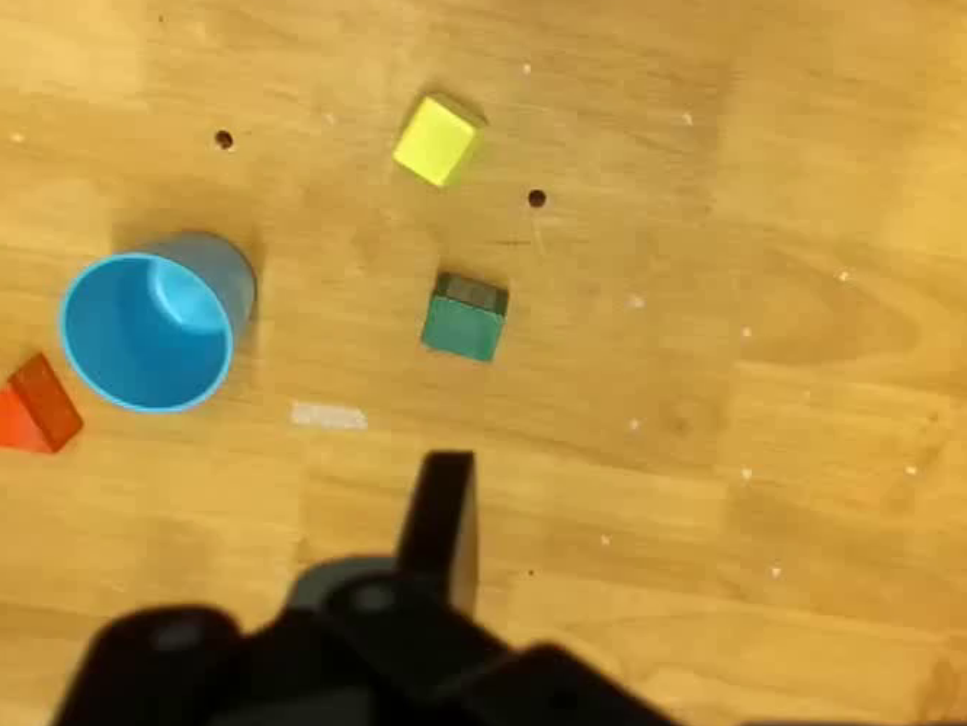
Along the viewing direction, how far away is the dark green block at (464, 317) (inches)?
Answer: It's roughly 21 in from the lens.
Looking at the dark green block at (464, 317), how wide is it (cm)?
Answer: My estimate is 4 cm.
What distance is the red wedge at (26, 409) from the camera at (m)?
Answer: 0.56 m or so.
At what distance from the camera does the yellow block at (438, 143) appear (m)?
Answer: I'd estimate 0.51 m.
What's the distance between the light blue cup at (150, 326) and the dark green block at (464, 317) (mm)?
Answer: Straight line: 158 mm.
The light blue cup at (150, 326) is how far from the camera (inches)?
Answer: Roughly 21 in.
